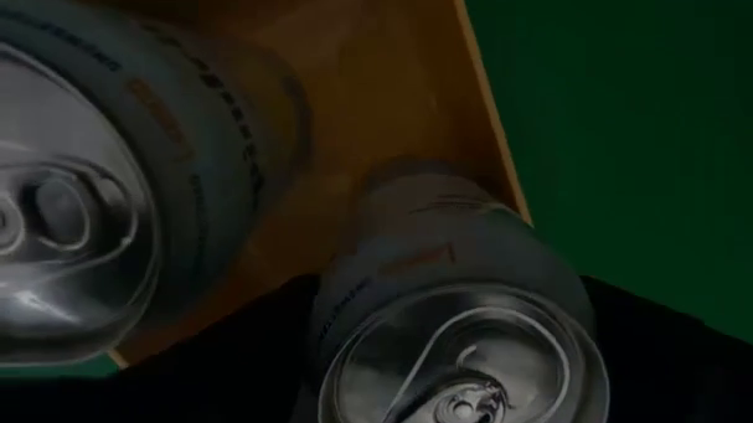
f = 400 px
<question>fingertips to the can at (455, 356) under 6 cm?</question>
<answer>yes</answer>
